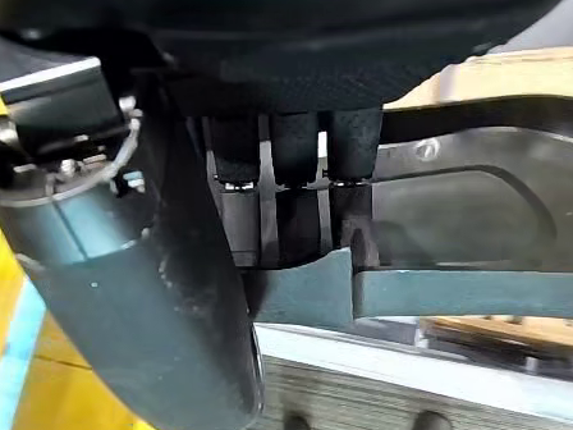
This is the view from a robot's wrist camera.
- the depth at point (244, 334)?
- Approximately 83 mm.
- Between point (21, 119) and point (271, 307), how much farther out is the latter?
- 52 mm more distance.
- From where this photo was taken, how far away is point (165, 252)?
- 58 mm, roughly.
- Which sits in front relative to the camera, point (448, 271) or point (555, 123)?
- Closer: point (448, 271)
